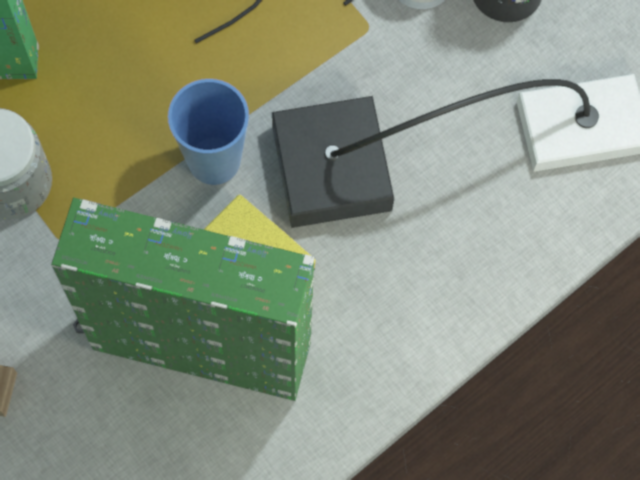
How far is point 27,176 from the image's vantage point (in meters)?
1.448

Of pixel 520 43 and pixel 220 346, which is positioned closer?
pixel 220 346

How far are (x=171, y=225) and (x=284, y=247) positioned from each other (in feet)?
0.867

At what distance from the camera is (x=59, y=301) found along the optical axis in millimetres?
1496

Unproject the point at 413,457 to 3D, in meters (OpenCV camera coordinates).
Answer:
(0.138, 0.320, 2.280)

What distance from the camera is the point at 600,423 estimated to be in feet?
7.549

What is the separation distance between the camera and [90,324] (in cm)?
138.4

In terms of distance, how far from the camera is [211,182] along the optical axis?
60.13 inches

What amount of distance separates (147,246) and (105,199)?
1.017ft

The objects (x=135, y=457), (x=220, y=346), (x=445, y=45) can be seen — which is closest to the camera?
(x=220, y=346)

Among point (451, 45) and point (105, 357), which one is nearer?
point (105, 357)

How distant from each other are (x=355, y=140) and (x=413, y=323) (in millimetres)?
187

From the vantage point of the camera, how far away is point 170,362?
4.743ft

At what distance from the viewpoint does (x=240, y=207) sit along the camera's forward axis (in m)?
1.500

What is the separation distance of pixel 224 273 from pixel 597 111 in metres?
0.491

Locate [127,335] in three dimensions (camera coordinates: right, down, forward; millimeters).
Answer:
(-172, 86, 1387)

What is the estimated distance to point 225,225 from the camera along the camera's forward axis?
149.4cm
